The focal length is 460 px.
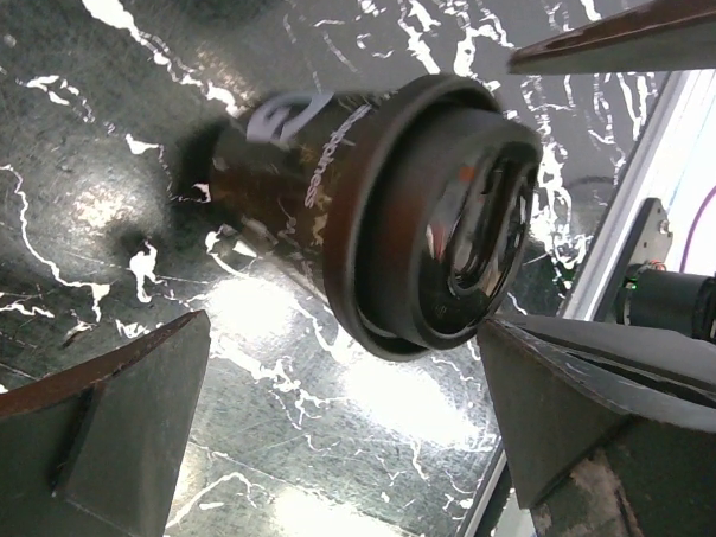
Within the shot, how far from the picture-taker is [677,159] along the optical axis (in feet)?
1.576

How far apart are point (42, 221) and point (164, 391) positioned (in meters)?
0.096

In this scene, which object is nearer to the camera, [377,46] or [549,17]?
[377,46]

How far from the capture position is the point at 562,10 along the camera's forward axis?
13.10 inches

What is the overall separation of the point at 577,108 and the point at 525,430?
32.6cm

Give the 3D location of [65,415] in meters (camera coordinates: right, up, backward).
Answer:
(-0.046, -0.023, -0.072)

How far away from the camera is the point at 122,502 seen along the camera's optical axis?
91 mm

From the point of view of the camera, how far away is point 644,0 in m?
0.403

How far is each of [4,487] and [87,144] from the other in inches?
5.56

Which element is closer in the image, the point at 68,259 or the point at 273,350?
the point at 68,259

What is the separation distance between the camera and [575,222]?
379mm

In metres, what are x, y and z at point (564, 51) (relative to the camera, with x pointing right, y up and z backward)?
(0.061, 0.064, -0.135)

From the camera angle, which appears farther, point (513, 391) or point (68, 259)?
point (68, 259)

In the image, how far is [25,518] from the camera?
0.066 meters

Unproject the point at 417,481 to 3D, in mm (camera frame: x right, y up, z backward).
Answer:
(39, -140, -302)

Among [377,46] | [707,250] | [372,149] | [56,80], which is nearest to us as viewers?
[372,149]

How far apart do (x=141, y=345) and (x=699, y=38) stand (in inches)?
6.30

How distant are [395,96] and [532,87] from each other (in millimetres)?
247

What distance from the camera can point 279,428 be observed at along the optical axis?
23.3cm

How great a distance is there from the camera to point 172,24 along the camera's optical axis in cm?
17.9

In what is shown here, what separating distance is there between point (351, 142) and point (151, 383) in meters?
0.076

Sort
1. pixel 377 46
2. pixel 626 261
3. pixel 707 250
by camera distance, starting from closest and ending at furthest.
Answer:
pixel 377 46
pixel 626 261
pixel 707 250

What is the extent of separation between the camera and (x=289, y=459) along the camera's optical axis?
239 mm
